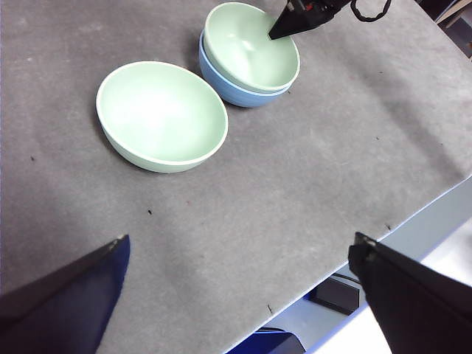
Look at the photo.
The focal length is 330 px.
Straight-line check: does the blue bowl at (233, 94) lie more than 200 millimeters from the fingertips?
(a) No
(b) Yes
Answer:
(b)
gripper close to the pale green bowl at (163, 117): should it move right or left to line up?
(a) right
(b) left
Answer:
(b)
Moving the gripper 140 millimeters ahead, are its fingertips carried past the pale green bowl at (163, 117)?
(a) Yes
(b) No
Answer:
(b)
